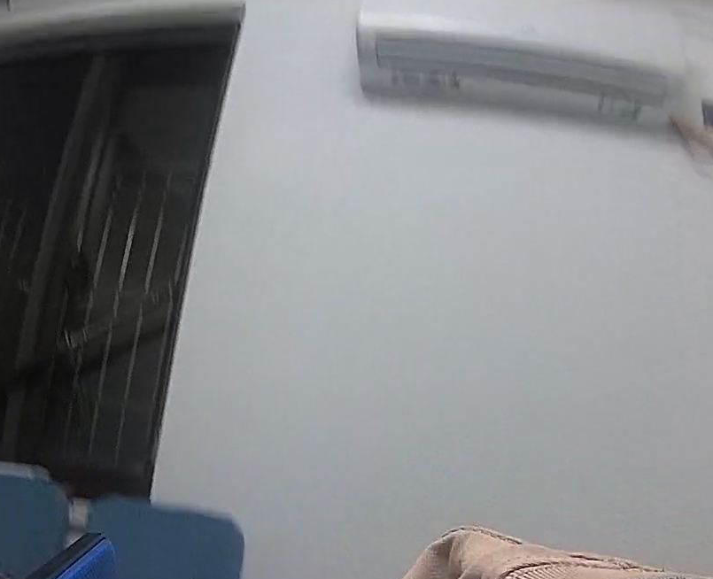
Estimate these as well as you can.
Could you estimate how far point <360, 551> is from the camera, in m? It's roughly 1.346 meters from the lens.
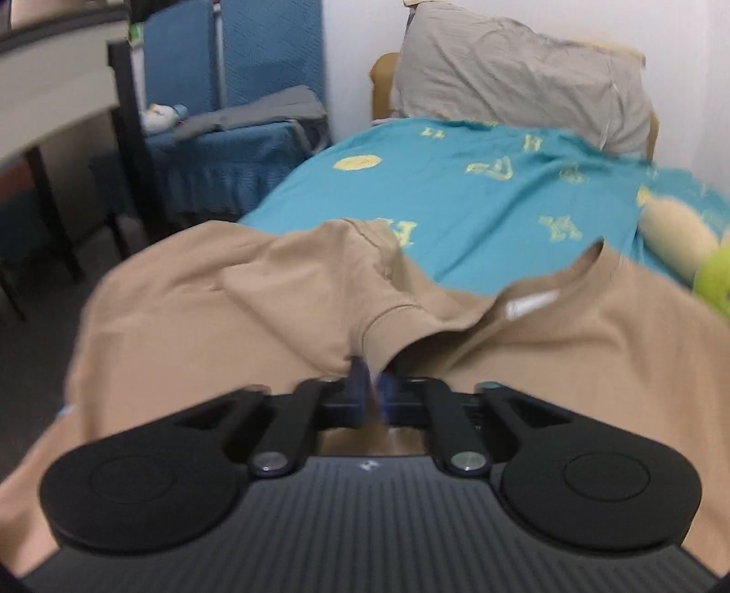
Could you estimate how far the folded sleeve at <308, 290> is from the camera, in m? It's roughly 0.212 meters from the lens.
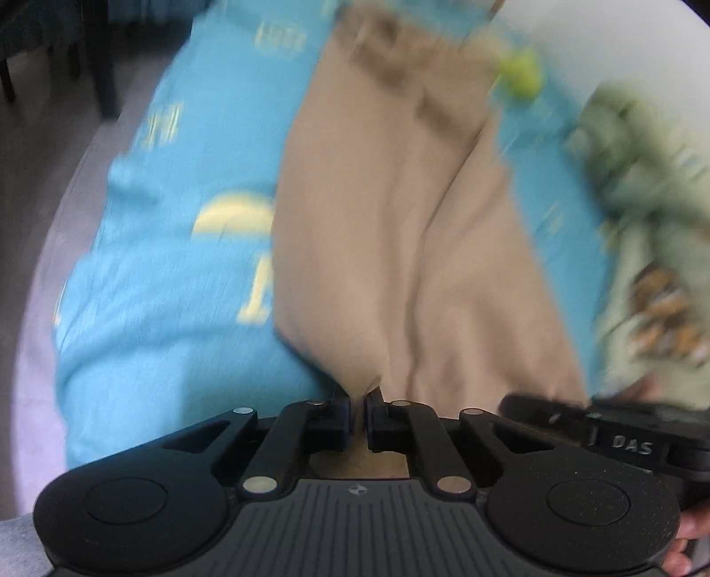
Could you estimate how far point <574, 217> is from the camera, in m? It's roughly 0.481 meters from the lens.
